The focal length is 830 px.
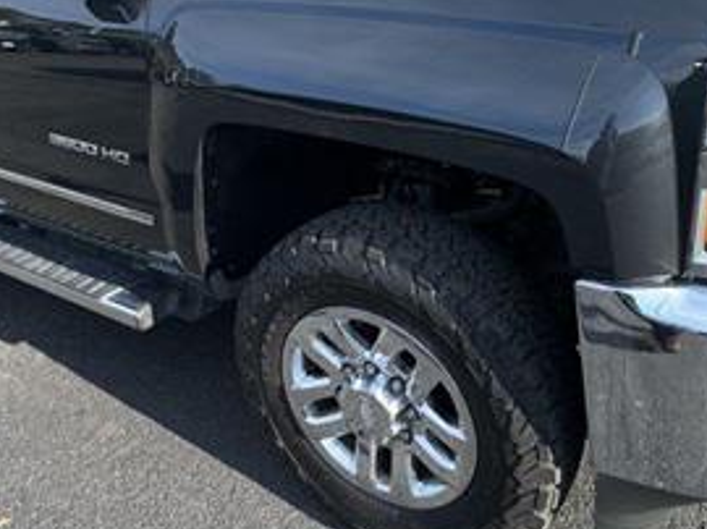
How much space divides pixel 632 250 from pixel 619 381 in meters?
0.27

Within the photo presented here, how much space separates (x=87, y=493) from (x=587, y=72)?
187 centimetres

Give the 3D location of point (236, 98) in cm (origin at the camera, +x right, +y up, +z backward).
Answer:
(-28, 41, -199)

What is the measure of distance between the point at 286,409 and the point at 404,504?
1.27ft

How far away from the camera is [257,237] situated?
2404 mm

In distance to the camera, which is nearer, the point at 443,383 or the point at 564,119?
the point at 564,119

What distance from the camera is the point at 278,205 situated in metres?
2.40

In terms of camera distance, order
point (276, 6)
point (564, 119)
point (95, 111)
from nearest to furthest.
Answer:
point (564, 119), point (276, 6), point (95, 111)

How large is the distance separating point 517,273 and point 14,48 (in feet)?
5.42

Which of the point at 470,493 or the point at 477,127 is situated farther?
the point at 470,493

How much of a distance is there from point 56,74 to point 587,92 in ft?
5.23

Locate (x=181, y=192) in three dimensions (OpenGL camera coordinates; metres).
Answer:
(-0.47, 0.20, -2.25)

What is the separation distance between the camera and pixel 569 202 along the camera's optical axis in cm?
162

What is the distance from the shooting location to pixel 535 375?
6.09ft

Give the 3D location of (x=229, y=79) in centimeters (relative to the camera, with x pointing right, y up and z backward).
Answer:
(-30, 45, -198)

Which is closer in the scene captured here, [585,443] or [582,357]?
[582,357]

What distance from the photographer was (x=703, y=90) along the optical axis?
1.49m

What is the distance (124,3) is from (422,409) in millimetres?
1310

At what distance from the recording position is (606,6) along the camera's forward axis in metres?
1.56

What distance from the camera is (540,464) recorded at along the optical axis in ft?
6.34

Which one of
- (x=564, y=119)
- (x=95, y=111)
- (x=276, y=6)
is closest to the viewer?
(x=564, y=119)

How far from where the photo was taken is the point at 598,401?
176 cm

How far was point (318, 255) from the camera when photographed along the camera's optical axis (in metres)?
2.04
